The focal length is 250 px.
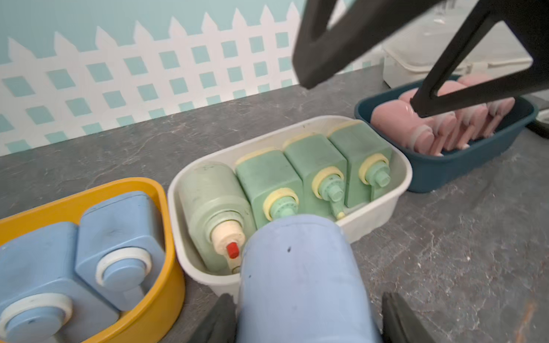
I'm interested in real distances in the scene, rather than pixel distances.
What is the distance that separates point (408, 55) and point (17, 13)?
2.110 feet

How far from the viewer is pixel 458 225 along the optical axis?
26.3cm

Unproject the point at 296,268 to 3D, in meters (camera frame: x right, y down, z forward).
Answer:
(0.008, 0.033, 0.089)

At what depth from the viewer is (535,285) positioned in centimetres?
20.5

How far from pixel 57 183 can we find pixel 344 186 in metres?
0.427

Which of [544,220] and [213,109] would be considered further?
[213,109]

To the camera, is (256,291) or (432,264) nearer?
(256,291)

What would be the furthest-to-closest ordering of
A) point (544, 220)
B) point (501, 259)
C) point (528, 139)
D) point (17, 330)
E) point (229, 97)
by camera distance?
point (229, 97), point (528, 139), point (544, 220), point (501, 259), point (17, 330)

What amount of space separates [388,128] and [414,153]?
4.9 cm

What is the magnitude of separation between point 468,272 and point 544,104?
1.467 feet

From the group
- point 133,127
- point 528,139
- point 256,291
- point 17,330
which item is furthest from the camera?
point 133,127

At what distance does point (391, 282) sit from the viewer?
23.1cm

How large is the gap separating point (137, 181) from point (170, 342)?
154 mm

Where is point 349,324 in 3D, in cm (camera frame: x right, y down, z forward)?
(2.3, 4.3, 7.3)

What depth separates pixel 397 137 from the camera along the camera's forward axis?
284 mm

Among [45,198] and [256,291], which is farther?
[45,198]

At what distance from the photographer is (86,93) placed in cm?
51.7

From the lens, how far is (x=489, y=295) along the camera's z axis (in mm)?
207

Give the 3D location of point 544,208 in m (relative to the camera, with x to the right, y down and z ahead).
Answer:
(0.330, 0.042, 0.262)

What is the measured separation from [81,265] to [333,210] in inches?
8.54

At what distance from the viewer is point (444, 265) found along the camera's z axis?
0.235 m

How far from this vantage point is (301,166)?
25.3cm

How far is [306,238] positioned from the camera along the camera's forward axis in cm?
9.9
